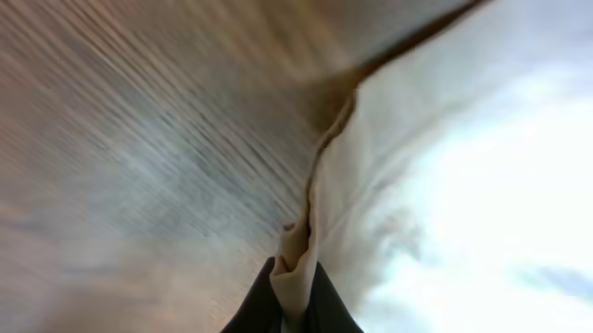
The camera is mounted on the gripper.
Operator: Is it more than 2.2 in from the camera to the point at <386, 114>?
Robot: Yes
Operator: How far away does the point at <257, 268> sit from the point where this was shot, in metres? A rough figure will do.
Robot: Roughly 0.16 m
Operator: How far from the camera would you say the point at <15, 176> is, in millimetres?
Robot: Roughly 137 mm
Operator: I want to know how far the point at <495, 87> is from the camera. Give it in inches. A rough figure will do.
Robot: Roughly 5 in
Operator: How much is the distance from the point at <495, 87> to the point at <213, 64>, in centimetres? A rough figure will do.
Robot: Roughly 11 cm
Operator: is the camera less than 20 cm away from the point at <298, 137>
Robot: Yes
